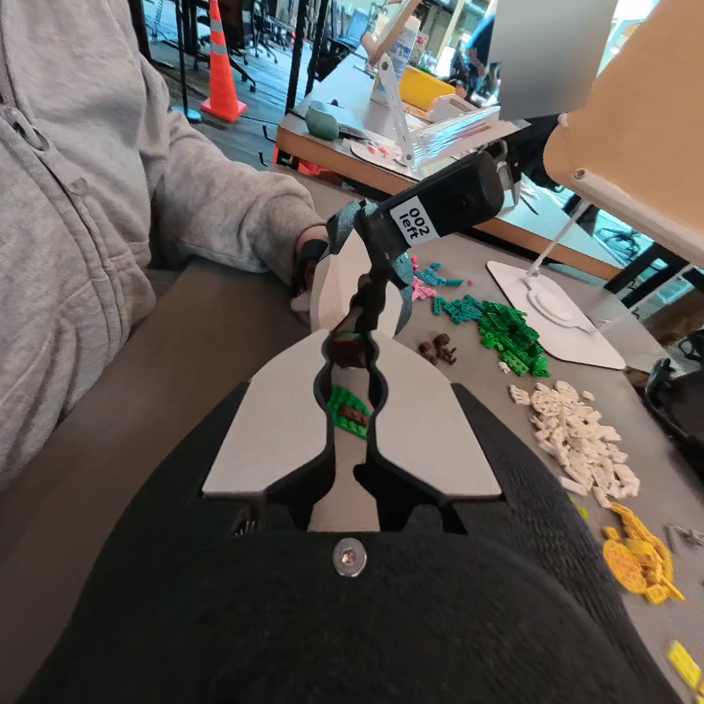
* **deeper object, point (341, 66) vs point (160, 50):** Point (160, 50)
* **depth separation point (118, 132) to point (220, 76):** 2.181 m
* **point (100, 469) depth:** 0.162 m
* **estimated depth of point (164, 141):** 0.259 m
